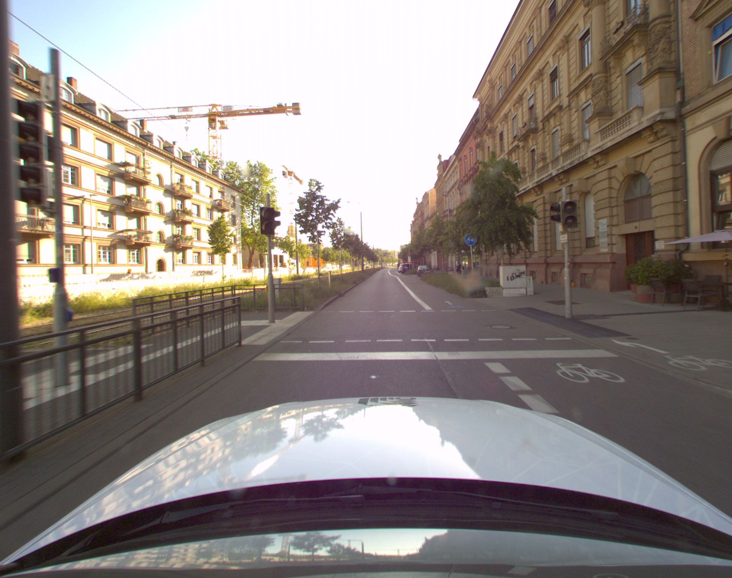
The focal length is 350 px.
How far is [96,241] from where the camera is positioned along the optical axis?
1260 inches

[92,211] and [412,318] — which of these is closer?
[412,318]

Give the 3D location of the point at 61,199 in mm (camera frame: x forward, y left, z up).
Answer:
(28459, 23795, 6953)

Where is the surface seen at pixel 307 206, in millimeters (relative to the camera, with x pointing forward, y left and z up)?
(18568, 3079, 4280)

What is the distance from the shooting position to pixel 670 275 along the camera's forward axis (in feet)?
35.5

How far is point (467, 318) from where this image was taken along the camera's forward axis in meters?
10.2

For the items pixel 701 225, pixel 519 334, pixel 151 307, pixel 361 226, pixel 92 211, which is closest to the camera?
pixel 519 334

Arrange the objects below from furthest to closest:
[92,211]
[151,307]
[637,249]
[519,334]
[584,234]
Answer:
[92,211] > [584,234] > [637,249] > [151,307] > [519,334]

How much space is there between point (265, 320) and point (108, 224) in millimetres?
31635

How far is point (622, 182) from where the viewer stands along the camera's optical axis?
14388 mm

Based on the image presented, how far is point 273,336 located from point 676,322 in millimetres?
9301

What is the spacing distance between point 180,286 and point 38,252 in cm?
1143

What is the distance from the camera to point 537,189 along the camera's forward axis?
21.7m

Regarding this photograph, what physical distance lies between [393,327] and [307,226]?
11416mm

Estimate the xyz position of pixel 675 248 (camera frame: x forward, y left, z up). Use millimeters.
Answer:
(11723, -10769, 1376)

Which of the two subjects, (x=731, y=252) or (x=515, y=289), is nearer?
(x=731, y=252)

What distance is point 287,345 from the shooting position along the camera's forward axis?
7.16m

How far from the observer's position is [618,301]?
1240 cm

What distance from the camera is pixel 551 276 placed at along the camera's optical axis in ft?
70.1

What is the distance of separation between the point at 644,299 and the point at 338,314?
33.2 ft

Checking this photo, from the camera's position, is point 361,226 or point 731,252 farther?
point 361,226

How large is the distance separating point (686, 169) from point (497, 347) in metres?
10.8

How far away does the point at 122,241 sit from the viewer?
115 ft
